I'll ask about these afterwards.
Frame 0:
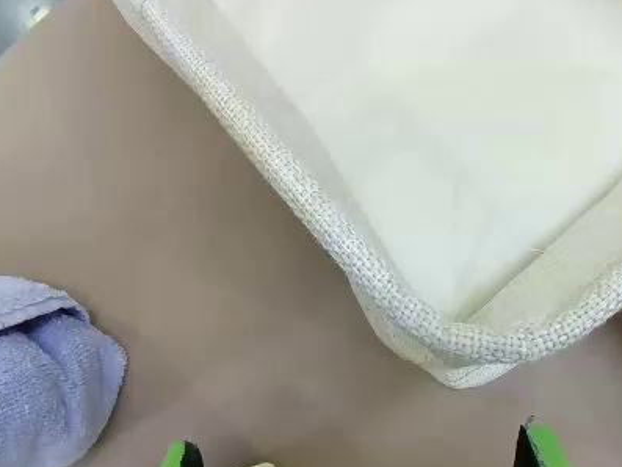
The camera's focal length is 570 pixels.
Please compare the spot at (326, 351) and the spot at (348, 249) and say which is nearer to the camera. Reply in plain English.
The spot at (348, 249), I think.
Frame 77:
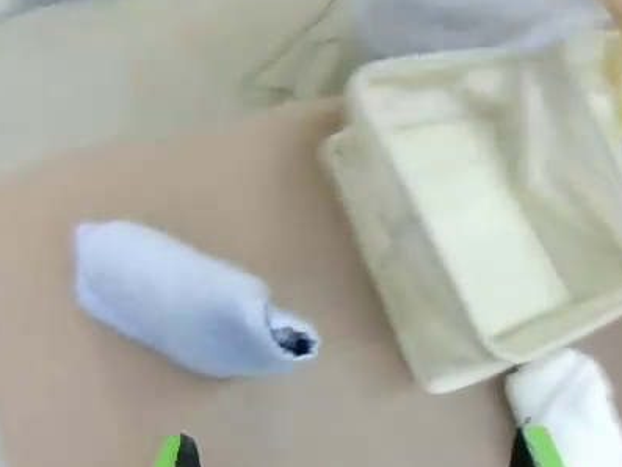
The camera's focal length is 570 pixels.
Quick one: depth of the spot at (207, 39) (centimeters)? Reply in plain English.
The spot at (207, 39) sits about 168.3 centimetres away.
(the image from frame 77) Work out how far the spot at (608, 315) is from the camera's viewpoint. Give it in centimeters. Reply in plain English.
42.8 centimetres.
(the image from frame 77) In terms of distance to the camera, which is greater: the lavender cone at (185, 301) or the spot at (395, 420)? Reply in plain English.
The spot at (395, 420) sits farther back.
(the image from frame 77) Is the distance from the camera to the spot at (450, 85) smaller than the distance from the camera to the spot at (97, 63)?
Yes
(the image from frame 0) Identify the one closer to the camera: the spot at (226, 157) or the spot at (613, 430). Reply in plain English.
The closer one is the spot at (613, 430).
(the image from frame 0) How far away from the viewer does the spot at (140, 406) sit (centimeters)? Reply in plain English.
Estimated at 25.8 centimetres.
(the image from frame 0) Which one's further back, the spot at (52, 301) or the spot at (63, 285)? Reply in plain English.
The spot at (63, 285), it's more distant.
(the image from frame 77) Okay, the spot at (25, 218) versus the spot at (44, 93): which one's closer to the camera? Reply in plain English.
It's the spot at (25, 218).
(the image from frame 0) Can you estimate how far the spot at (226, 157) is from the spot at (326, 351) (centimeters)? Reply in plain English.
10.6 centimetres or so.
